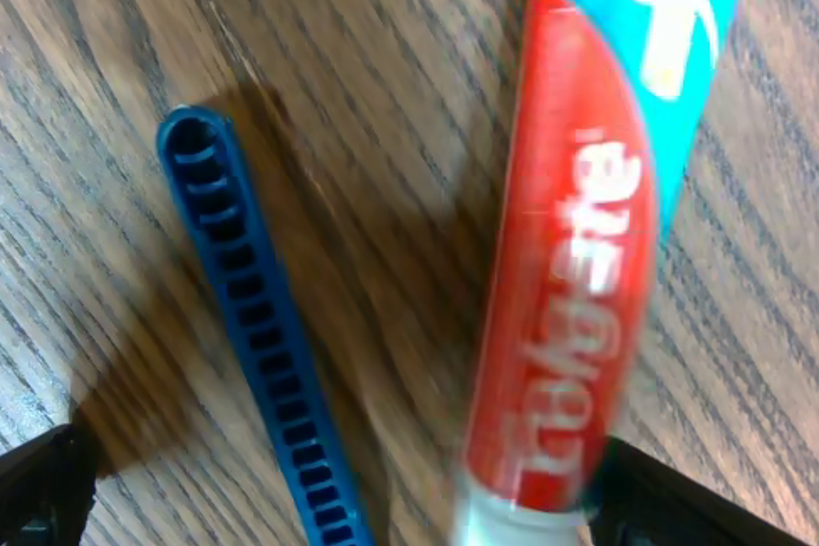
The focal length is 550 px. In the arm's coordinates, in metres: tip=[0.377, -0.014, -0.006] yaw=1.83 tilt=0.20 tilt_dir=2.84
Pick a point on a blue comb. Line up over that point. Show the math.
Blue comb: pixel (259, 357)
Where the gripper would land: (330, 458)
Offset right in the picture ≈ -0.012 m
Offset up in the picture ≈ 0.023 m
Picture right, in the arm's axes = (cos(yaw), sin(yaw)) = (cos(1.83), sin(1.83)) = (-0.256, 0.967)
Picture up, in the arm's axes = (-sin(yaw), cos(yaw)) = (-0.967, -0.256)
Move = offset right × picture right + offset up × picture up = -0.012 × (-0.256, 0.967) + 0.023 × (-0.967, -0.256) = (-0.019, -0.017) m
Target = tip + move = (0.377, -0.014) + (-0.019, -0.017) = (0.358, -0.031) m
Length of the move = √((-0.019)² + (-0.017)²) = 0.025 m
Lined up to begin with (within 0.02 m)? 0.025 ≥ 0.02, so no
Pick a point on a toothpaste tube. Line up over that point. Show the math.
Toothpaste tube: pixel (578, 281)
Where the gripper would land: (330, 458)
Offset right in the picture ≈ 0.034 m
Offset up in the picture ≈ 0.036 m
Picture right, in the arm's axes = (cos(yaw), sin(yaw)) = (cos(1.83), sin(1.83)) = (-0.256, 0.967)
Picture up, in the arm's axes = (-sin(yaw), cos(yaw)) = (-0.967, -0.256)
Move = offset right × picture right + offset up × picture up = 0.034 × (-0.256, 0.967) + 0.036 × (-0.967, -0.256) = (-0.044, 0.024) m
Target = tip + move = (0.377, -0.014) + (-0.044, 0.024) = (0.333, 0.010) m
Length of the move = √((-0.044)² + 0.024²) = 0.050 m
Lined up to begin with (within 0.02 m)? 0.050 ≥ 0.02, so no
